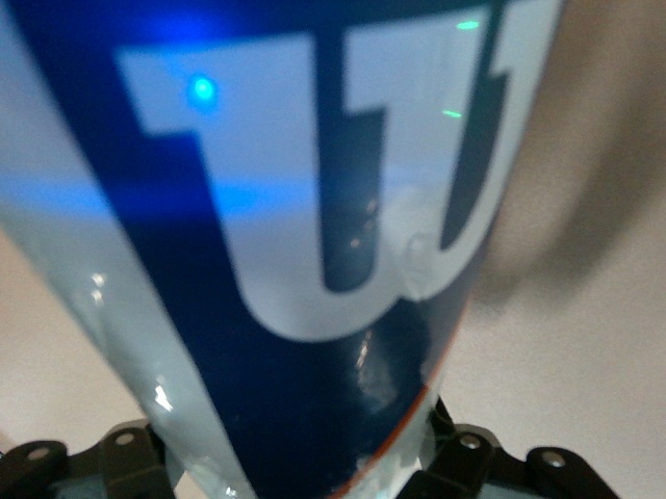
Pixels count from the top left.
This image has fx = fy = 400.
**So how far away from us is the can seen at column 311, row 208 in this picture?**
7.3 centimeters.

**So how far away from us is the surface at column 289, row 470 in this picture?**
9.4 centimeters.

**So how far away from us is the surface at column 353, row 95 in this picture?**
7.2 centimeters.

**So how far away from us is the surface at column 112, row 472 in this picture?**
9.1 centimeters.

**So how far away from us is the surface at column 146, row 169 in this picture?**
6.6 centimeters.

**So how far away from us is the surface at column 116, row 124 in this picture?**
6.6 centimeters.

